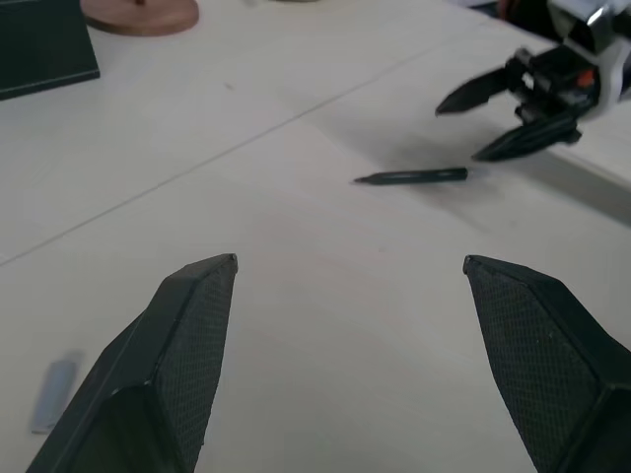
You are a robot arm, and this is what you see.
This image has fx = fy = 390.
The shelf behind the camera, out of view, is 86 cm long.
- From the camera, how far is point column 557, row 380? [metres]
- That's 0.065 metres.
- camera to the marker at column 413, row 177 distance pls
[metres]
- Roughly 0.325 metres from the viewpoint.
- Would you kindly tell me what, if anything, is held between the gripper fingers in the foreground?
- The foreground gripper isn't holding anything.
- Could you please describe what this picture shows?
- Two open dark gripper fingers face a pale tabletop with a slim black pen-like object, a small greyish piece at the lower left, and another robot gripper at the upper right.
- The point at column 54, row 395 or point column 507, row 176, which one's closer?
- The closer one is the point at column 54, row 395.
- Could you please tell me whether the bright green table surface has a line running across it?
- It has a line, but it's whitish, not green.
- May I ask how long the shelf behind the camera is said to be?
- 86 cm
